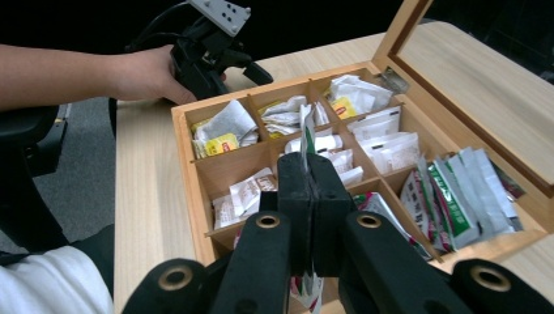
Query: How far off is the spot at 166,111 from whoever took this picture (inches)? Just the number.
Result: 15.6
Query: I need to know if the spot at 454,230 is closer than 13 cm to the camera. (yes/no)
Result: no
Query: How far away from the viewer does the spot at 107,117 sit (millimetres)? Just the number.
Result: 1319
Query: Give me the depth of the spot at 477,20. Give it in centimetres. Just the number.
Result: 147.2
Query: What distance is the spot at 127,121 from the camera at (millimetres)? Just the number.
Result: 386
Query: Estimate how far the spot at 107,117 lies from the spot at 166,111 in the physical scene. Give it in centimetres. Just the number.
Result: 112.7
